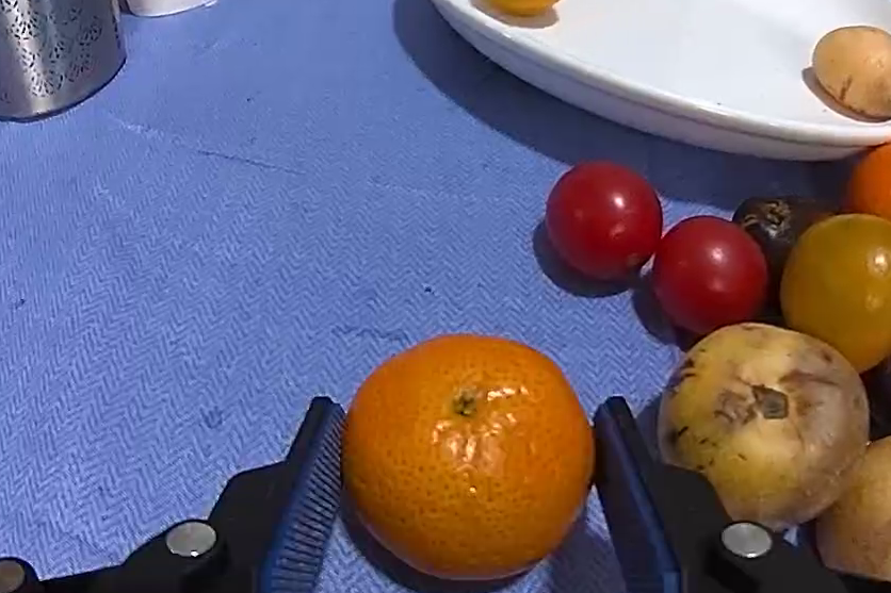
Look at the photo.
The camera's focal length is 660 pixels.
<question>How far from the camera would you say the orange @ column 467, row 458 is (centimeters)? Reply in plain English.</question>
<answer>The distance between the lens and the orange @ column 467, row 458 is 10.1 centimeters.</answer>
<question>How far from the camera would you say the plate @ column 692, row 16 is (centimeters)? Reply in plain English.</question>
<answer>The distance between the lens and the plate @ column 692, row 16 is 28.8 centimeters.</answer>
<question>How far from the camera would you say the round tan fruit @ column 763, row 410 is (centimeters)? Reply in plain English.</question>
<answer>The distance between the lens and the round tan fruit @ column 763, row 410 is 11.5 centimeters.</answer>
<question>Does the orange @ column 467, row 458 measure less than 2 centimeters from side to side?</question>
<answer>No.</answer>
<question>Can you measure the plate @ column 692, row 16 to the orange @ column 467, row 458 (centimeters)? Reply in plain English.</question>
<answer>The 3D distance between the plate @ column 692, row 16 and the orange @ column 467, row 458 comes to 26.2 centimeters.</answer>
